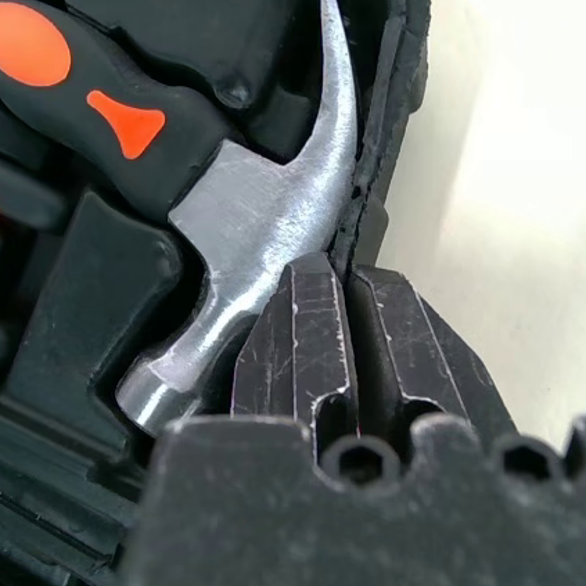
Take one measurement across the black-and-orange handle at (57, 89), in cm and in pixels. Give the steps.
True size ≈ 2.7 cm
Edges: (32, 126), (98, 32)
Apparent size = sqrt((98 - 32)^2 + (126 - 32)^2) = 115 px
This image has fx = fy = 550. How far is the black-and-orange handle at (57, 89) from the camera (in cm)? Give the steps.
Depth = focal length * true size / apparent size = 550 * 2.7 / 115 = 12.9 cm
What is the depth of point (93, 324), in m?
0.121
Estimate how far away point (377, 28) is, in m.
0.114
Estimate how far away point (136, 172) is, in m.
0.120
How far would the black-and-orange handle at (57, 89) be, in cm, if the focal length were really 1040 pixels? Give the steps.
Depth = focal length * true size / apparent size = 1040 * 2.7 / 115 = 24.4 cm
